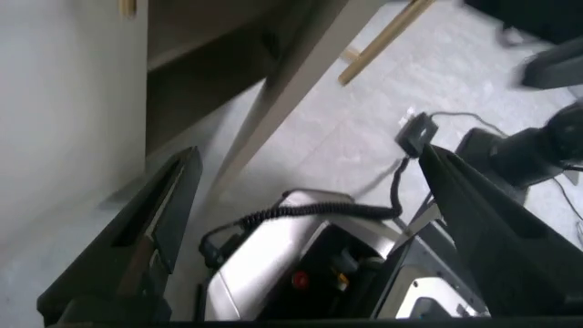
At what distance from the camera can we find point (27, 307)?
1.578ft

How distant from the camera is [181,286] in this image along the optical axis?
62.0 centimetres

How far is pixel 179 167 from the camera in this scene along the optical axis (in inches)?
4.50
